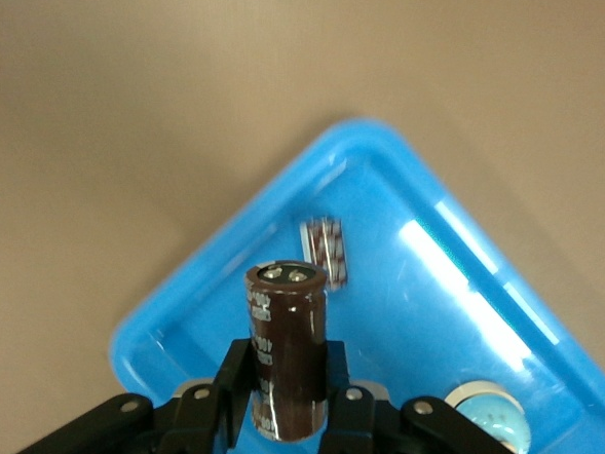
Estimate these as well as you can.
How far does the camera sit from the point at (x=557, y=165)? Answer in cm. 28 cm from the camera.
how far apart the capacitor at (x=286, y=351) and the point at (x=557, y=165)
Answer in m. They're about 0.26 m apart.
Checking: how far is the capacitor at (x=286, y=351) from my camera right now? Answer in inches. Estimated at 5 in.
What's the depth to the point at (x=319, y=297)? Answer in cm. It's roughly 14 cm from the lens.
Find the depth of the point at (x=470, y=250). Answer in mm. 267 mm or so.
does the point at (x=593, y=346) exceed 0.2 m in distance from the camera Yes.
